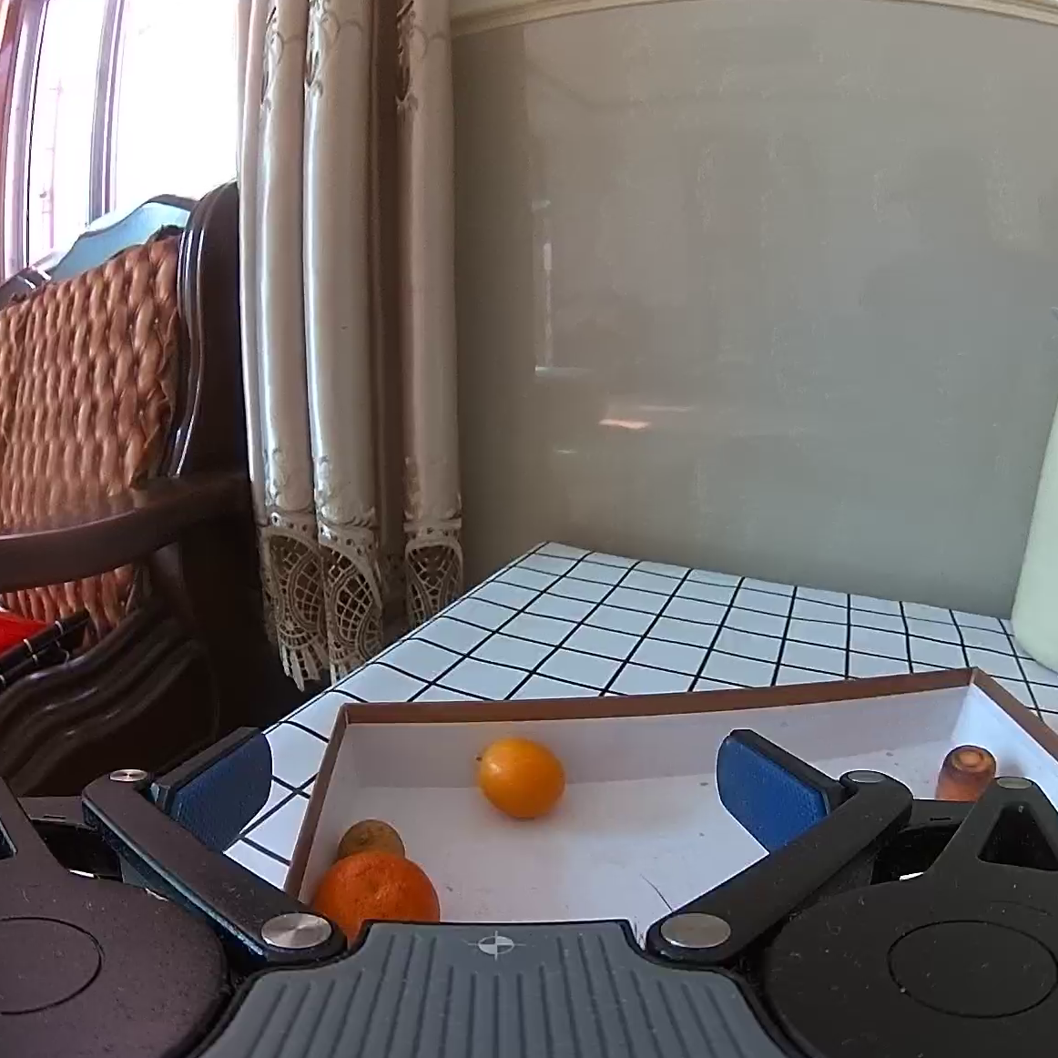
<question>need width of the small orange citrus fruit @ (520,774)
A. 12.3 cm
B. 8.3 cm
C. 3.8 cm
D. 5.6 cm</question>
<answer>C</answer>
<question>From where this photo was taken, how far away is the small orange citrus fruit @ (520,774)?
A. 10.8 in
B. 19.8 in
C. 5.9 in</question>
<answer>A</answer>
